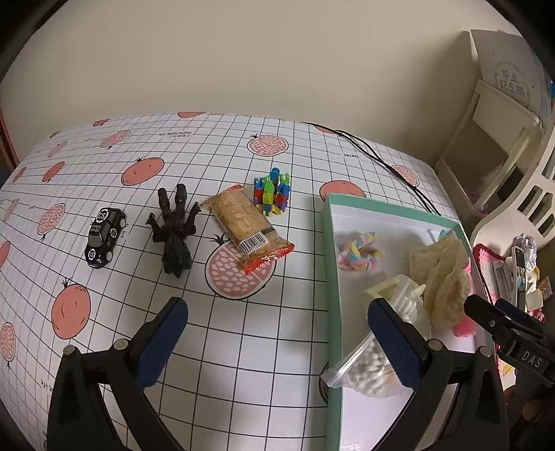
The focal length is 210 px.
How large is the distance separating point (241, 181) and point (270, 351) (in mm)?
198

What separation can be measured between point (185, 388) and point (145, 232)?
0.160 m

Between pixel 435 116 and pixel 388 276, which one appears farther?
pixel 435 116

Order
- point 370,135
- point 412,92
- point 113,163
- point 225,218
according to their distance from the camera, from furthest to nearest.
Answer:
1. point 370,135
2. point 412,92
3. point 113,163
4. point 225,218

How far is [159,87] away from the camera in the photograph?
371mm

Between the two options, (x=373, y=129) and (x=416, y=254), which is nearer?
(x=416, y=254)

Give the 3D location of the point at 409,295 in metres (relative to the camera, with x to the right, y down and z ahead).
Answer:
(0.096, 0.041, 0.129)

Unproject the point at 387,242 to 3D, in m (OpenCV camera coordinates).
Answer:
(0.131, 0.005, 0.229)

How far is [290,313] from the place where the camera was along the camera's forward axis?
0.175m

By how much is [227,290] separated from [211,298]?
0.016 meters

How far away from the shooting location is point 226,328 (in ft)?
0.525

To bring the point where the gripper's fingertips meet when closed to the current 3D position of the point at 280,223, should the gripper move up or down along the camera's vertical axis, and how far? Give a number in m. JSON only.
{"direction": "up", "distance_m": 0.051}

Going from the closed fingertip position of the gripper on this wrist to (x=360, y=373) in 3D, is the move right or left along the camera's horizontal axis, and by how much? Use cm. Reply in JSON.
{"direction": "right", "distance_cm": 5.4}

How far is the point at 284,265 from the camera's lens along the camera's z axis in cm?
20.1

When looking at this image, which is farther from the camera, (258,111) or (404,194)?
(258,111)

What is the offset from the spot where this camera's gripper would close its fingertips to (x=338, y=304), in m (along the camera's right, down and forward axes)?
(0.048, 0.015, 0.024)

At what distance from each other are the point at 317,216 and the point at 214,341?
171 mm

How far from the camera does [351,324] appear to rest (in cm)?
17.1

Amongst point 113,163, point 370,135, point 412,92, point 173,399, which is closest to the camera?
point 173,399

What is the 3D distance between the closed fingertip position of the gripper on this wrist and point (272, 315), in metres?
0.051

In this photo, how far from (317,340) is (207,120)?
406 millimetres

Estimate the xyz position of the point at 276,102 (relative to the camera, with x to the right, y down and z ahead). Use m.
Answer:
(0.001, -0.309, 0.412)

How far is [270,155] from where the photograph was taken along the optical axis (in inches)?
11.81

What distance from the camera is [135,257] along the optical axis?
0.182m

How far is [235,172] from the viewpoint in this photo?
0.878ft

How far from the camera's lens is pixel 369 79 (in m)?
0.331

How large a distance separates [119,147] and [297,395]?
449 millimetres
